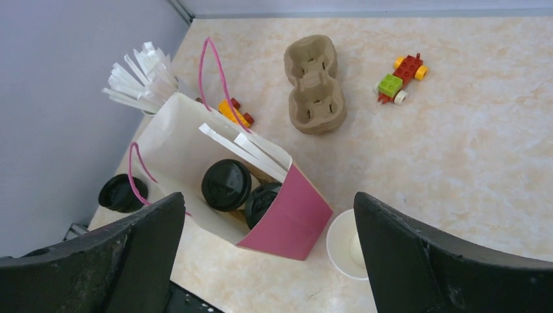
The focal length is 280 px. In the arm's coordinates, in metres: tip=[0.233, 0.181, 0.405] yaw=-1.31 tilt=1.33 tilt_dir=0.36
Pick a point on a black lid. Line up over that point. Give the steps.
Black lid: at (227, 178)
Going straight down, the gripper lands at: (348, 255)
Offset right in the picture ≈ -0.180 m
Offset up in the picture ≈ 0.127 m
Picture right, in the arm's axes = (cos(yaw), sin(yaw)) = (cos(-1.31), sin(-1.31)) = (0.258, -0.966)
Picture up, in the arm's axes = (-sin(yaw), cos(yaw)) = (0.966, 0.258)
Move = offset right · picture right + offset up · picture up = -0.180 · (0.258, -0.966) + 0.127 · (0.966, 0.258) = (0.076, 0.207) m
Target = tip + move = (0.233, 0.181) + (0.076, 0.207) = (0.309, 0.388) m
Distance to move = √(0.076² + 0.207²) = 0.221 m
Lined up before the move (within 0.02 m)? 0.221 ≥ 0.02, so no
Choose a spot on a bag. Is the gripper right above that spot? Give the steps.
Bag: at (190, 137)
Going straight down, the gripper lands at: (348, 255)
Offset right in the picture ≈ -0.209 m
Offset up in the picture ≈ 0.175 m
Picture right, in the arm's axes = (cos(yaw), sin(yaw)) = (cos(-1.31), sin(-1.31)) = (0.258, -0.966)
Picture up, in the arm's axes = (-sin(yaw), cos(yaw)) = (0.966, 0.258)
Move = offset right · picture right + offset up · picture up = -0.209 · (0.258, -0.966) + 0.175 · (0.966, 0.258) = (0.115, 0.247) m
Target = tip + move = (0.233, 0.181) + (0.115, 0.247) = (0.348, 0.428) m
Distance to move = √(0.115² + 0.247²) = 0.272 m
Lined up (within 0.02 m)? 0.272 ≥ 0.02, so no
